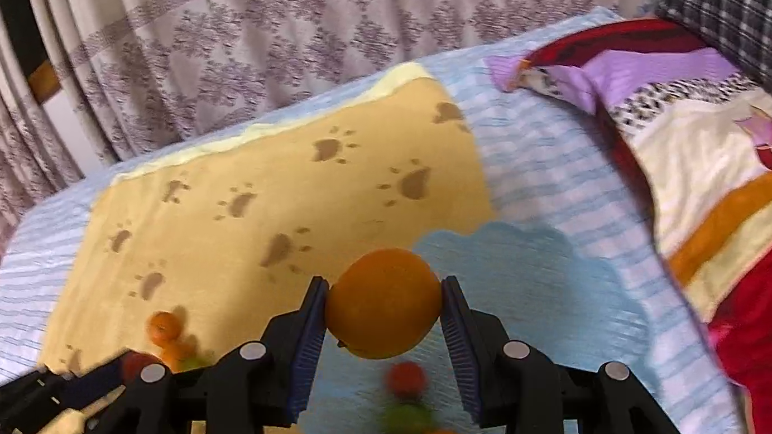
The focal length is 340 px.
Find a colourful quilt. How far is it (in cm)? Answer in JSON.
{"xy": [659, 87], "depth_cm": 24.3}
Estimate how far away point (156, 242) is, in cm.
40.1
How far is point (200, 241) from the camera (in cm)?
38.4
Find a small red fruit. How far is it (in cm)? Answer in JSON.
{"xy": [405, 380], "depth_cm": 20.6}
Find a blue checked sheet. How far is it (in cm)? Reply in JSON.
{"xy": [547, 170], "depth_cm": 32.9}
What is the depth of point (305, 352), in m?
0.085
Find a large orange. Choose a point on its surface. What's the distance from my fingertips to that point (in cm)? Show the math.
Where the fingertips would meet: pixel (384, 294), depth ≈ 12.9 cm
Large orange: pixel (383, 304), depth ≈ 10.2 cm
Forward = object depth - fingertip depth = 10.2 - 12.9 = -2.7 cm
Right of the fingertips ≈ 0.0 cm
Down from the fingertips ≈ -0.5 cm
Total distance = √(forward² + right² + down²) = √((-2.7)² + 0.0² + (-0.5)²) = 2.7 cm
